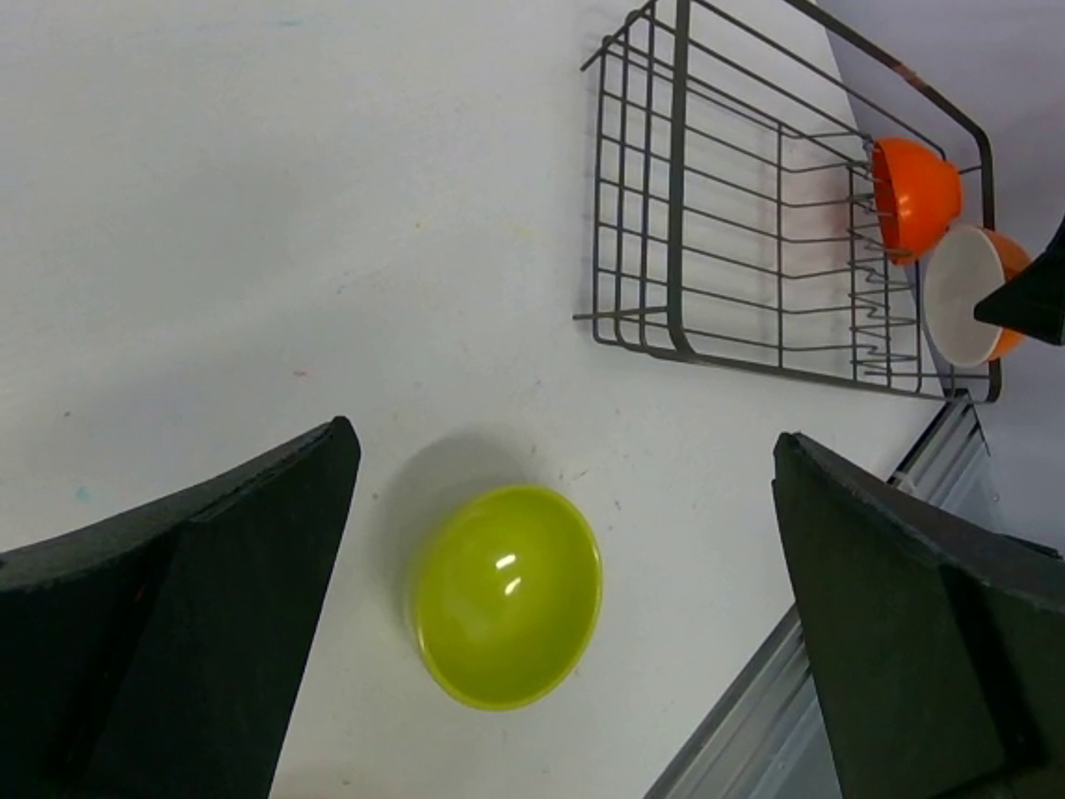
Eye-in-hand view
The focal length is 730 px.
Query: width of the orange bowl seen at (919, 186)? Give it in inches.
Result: Best guess: 2.8 in.
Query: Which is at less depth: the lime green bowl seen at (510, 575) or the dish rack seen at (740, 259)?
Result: That's the lime green bowl.
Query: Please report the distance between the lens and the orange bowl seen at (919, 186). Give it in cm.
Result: About 58.5 cm from the camera.
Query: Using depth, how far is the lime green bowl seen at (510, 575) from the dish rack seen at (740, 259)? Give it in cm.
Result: The distance is about 31.8 cm.
